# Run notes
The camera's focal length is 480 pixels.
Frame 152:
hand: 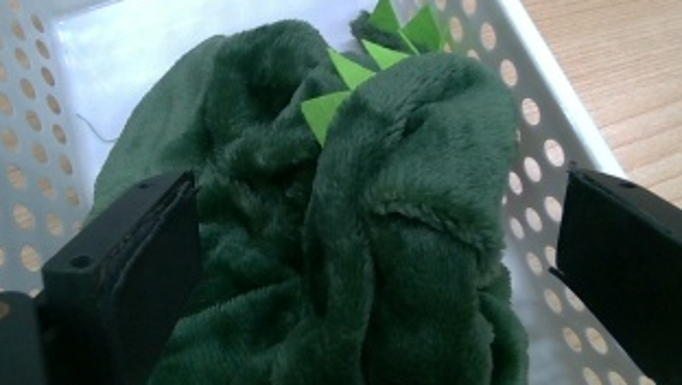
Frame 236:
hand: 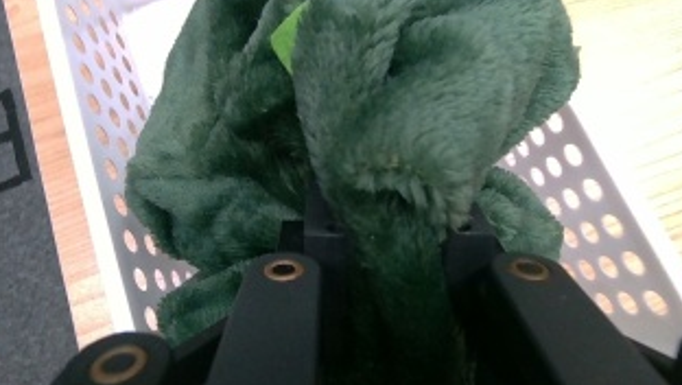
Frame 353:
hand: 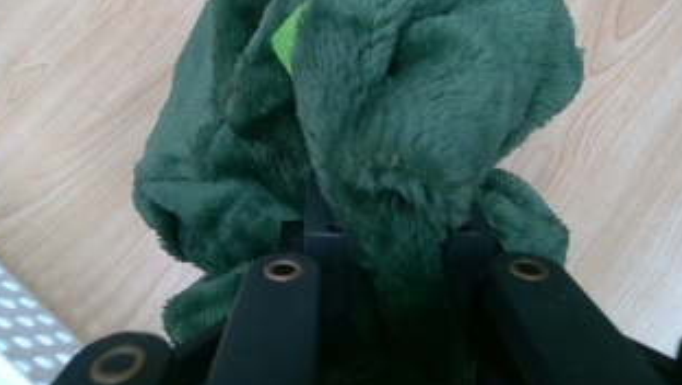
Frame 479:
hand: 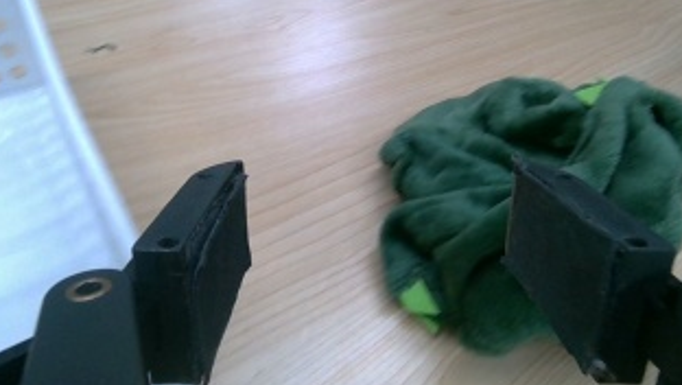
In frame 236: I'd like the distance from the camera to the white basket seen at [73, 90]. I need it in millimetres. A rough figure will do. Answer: 166 mm
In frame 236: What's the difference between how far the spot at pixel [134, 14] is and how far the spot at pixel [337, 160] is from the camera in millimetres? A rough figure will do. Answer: 171 mm
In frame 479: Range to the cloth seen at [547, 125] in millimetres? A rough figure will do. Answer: 225 mm
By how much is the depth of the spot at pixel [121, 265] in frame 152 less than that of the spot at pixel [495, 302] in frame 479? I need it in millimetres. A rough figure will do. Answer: 127 mm
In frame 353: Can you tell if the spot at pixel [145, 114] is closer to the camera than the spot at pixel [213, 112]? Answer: no
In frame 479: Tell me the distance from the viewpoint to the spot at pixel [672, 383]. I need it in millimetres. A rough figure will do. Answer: 66 mm
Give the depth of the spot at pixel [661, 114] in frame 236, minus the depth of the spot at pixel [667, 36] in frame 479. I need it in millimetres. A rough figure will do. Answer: -172 mm
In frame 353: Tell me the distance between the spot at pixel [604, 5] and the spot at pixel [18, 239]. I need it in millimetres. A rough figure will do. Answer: 368 mm
